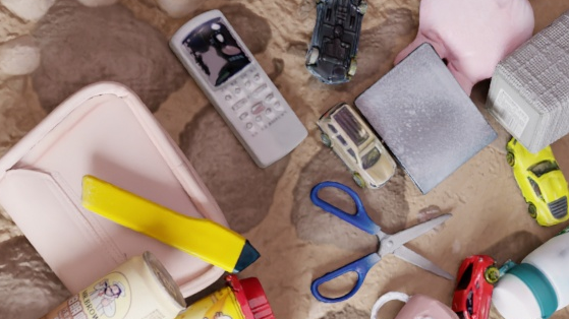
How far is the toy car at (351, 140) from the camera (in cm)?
90.0
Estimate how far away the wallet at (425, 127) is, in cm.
92.0
